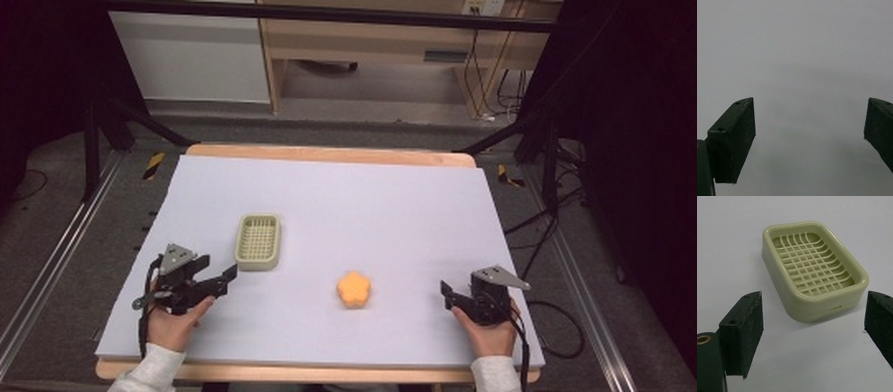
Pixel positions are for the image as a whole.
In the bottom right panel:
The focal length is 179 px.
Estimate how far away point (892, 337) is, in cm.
8.0
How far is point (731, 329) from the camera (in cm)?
6.8
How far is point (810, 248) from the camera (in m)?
0.220
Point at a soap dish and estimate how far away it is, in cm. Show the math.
Pixel: (813, 270)
Opposite edges: (773, 284), (847, 251)
Size in pixels = √((847 − 773)² + (284 − 251)²) = 81 px
Actual size ≈ 9.0 cm
Distance = focal length × actual size / size in pixels = 179 × 9.0 / 81 = 19.9 cm
